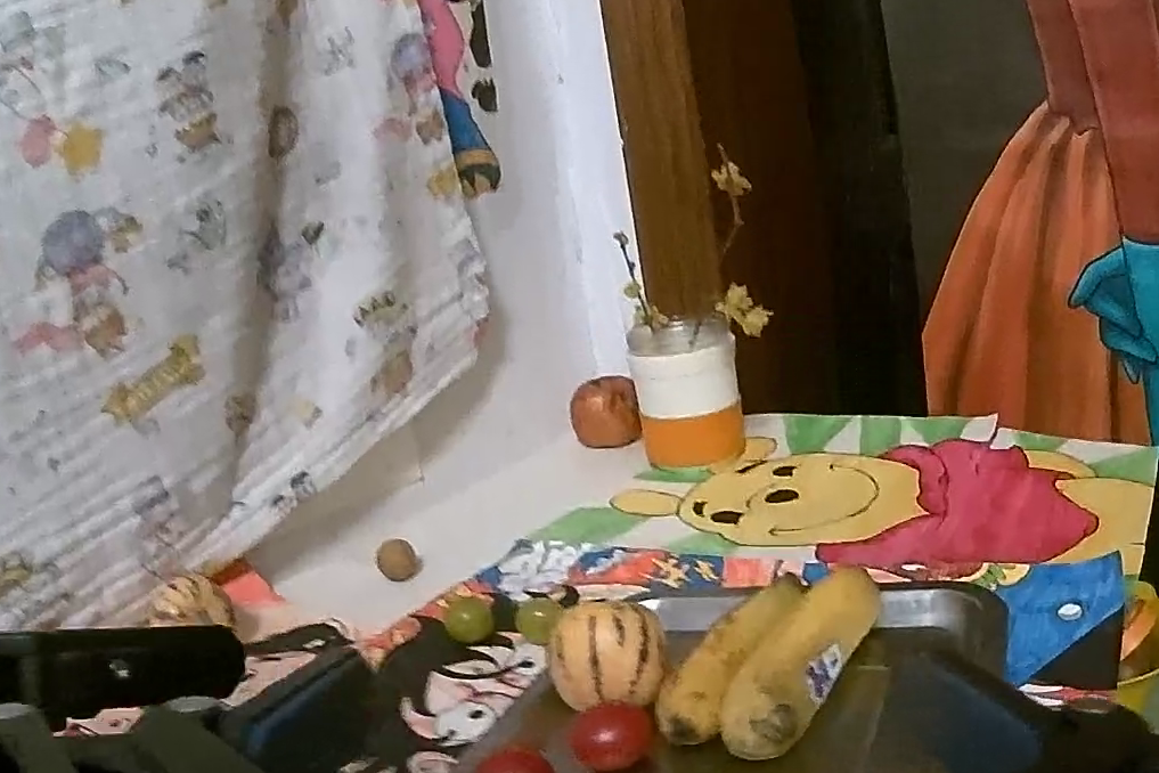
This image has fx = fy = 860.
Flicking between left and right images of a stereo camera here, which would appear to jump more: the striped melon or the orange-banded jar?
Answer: The striped melon.
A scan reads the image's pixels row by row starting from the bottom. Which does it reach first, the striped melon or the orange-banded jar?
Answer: The striped melon.
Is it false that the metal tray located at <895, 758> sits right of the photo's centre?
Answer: No.
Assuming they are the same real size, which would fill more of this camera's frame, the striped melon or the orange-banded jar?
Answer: The striped melon.
